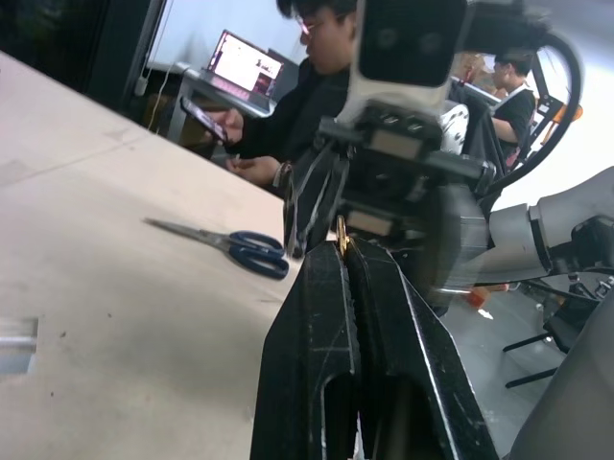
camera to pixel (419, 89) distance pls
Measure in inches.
6.4 in
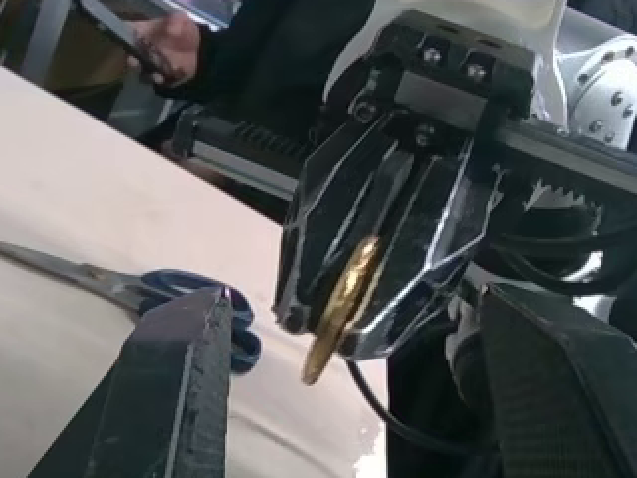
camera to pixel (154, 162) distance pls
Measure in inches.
25.7 in
